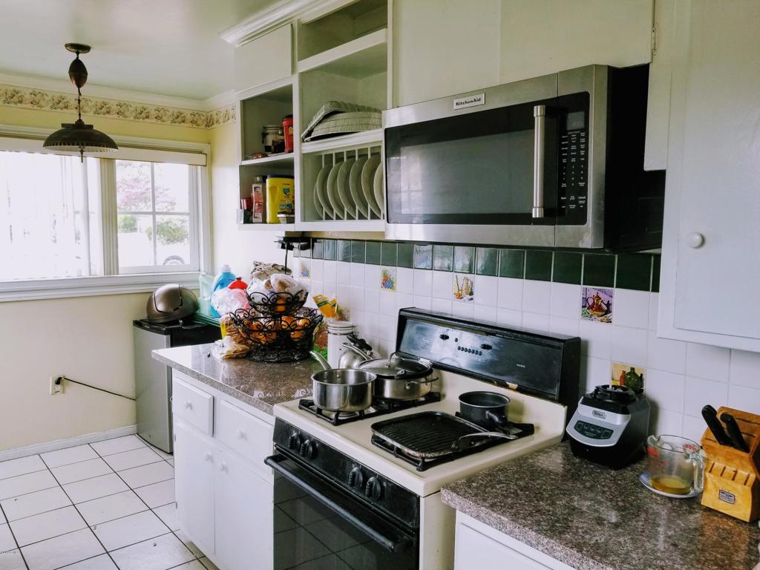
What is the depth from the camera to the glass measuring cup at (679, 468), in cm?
142.5
